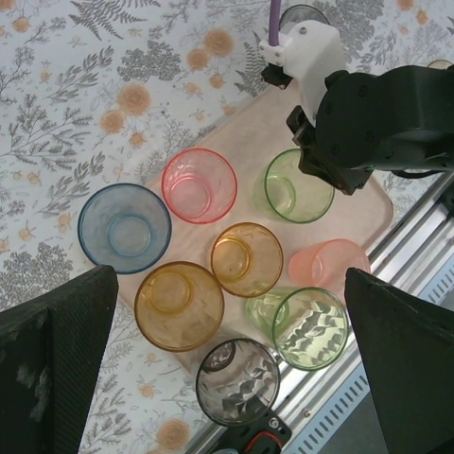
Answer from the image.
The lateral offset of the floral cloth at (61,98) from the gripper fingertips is 21 centimetres left.
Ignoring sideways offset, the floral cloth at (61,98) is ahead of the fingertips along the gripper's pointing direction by 34 centimetres.
